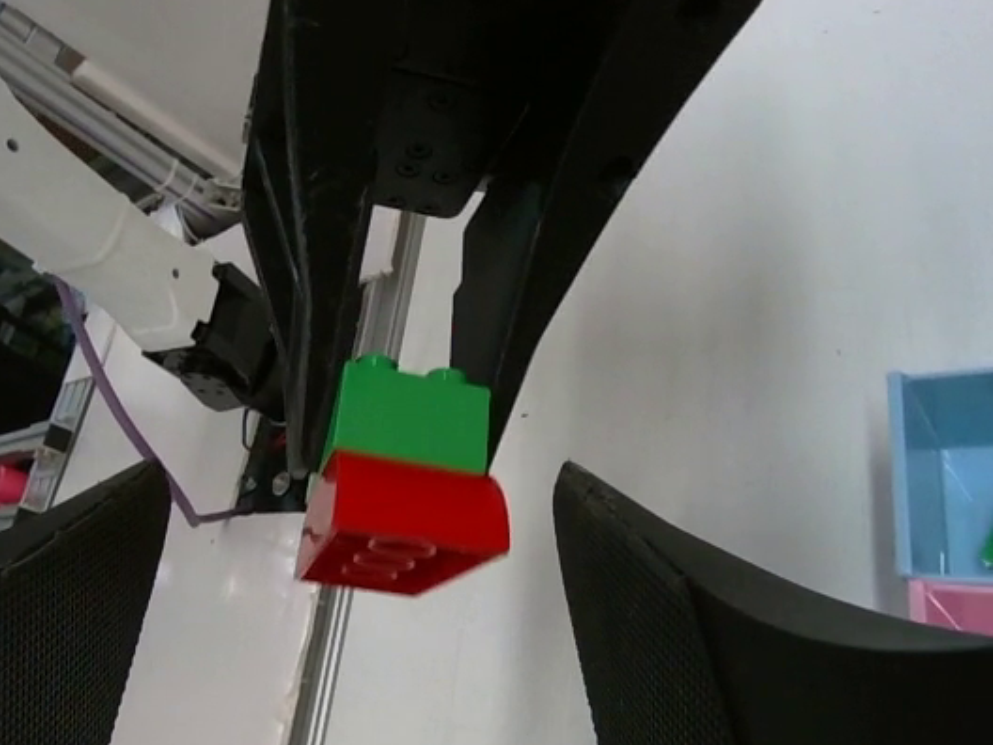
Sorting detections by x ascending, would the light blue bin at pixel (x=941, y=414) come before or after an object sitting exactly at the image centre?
after

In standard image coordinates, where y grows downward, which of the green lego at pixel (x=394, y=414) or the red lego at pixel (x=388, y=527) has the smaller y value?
the green lego

